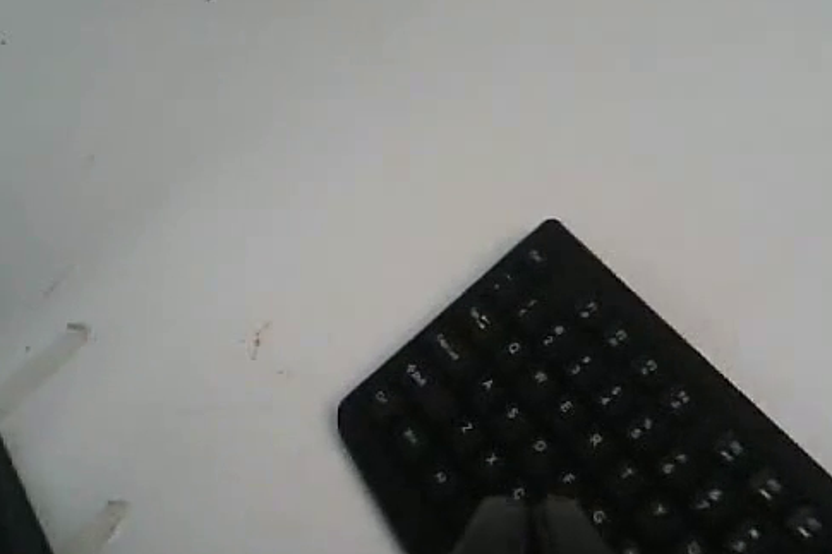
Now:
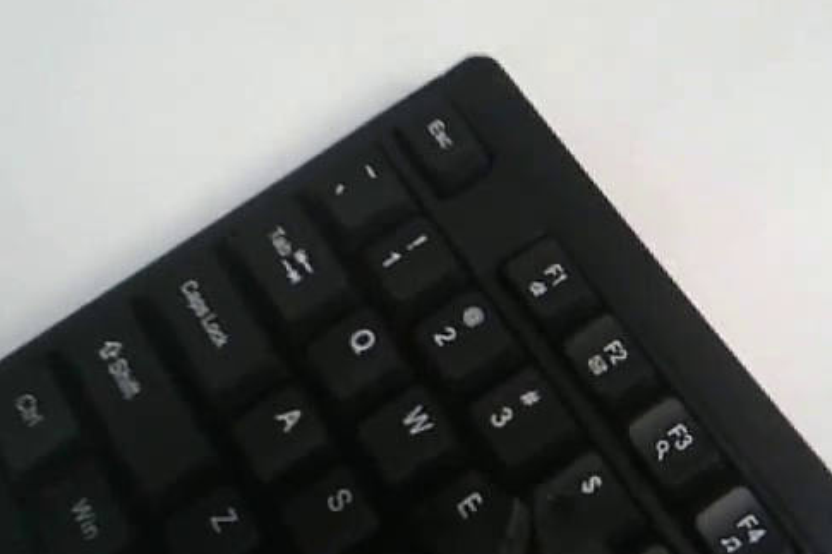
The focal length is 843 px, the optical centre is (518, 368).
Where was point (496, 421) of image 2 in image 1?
[574, 371]
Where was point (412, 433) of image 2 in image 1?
[539, 382]
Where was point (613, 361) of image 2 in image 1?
[620, 339]
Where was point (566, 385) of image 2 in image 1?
[601, 351]
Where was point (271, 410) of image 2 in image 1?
[480, 381]
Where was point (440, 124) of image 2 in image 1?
[535, 251]
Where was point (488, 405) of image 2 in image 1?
[569, 366]
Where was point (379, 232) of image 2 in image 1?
[516, 301]
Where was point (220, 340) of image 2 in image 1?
[455, 357]
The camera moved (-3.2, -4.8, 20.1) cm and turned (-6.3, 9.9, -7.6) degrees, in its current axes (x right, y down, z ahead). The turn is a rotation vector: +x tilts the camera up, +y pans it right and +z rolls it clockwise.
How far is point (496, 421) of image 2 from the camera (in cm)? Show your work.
In image 1: (574, 371)
Lens distortion: small
Corrected for the turn = (574, 371) rotated by (6.3, -9.9, 7.6) degrees = (433, 276)
Disparity in y = 276 − 421 = -145 px
Pixels from centre = 276 − 368 = -92 px
Depth = (focal length × move down − pixels from centre × move ahead) / disparity = (843 × (-4.8) − (-92) × 20.1) / (-145) = (-4046.4 − (-1849.2)) / (-145) = -2197.2 / (-145) = 15.2 cm
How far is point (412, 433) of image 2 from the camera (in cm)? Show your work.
In image 1: (539, 382)
Lens distortion: small
Corrected for the turn = (539, 382) rotated by (6.3, -9.9, 7.6) degrees = (397, 282)
Disparity in y = 282 − 433 = -151 px
Pixels from centre = 282 − 368 = -86 px
Depth = (focal length × move down − pixels from centre × move ahead) / disparity = (843 × (-4.8) − (-86) × 20.1) / (-151) = (-4046.4 − (-1728.6)) / (-151) = -2317.8 / (-151) = 15.3 cm
